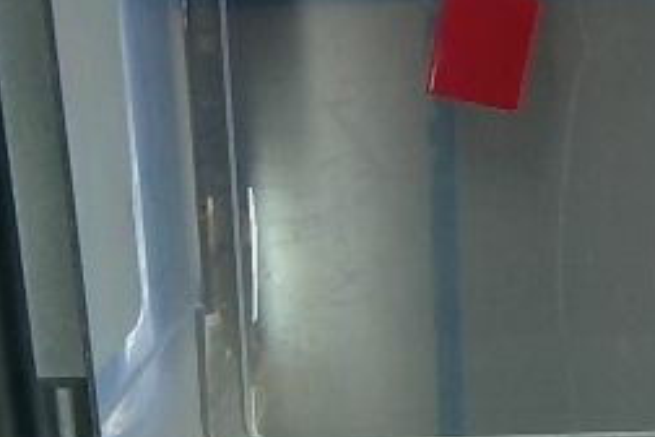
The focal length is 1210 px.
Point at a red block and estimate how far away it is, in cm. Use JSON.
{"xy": [489, 11], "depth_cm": 38.1}
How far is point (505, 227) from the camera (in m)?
0.440
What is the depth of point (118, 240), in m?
0.356
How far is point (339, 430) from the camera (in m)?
0.458
